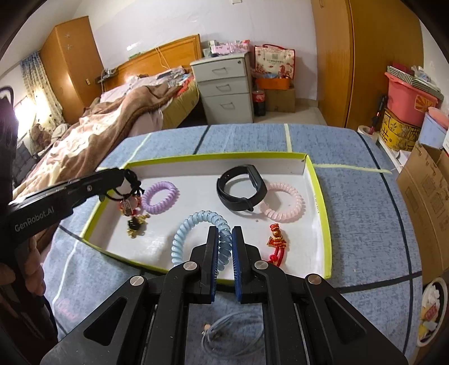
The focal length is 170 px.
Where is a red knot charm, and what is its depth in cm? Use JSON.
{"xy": [276, 241], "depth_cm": 15.2}
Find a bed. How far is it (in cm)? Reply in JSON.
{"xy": [112, 126], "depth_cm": 68.7}
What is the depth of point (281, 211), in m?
0.181
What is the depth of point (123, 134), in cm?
61.2
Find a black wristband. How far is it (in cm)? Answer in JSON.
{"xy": [241, 191], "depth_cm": 21.2}
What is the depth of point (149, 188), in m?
0.237
